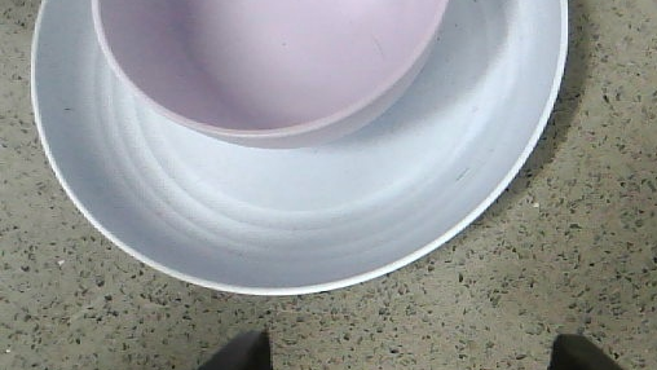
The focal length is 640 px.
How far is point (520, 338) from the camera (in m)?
0.250
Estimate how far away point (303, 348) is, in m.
0.259
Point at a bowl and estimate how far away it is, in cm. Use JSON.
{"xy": [268, 39], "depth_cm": 28.6}
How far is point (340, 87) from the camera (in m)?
0.273
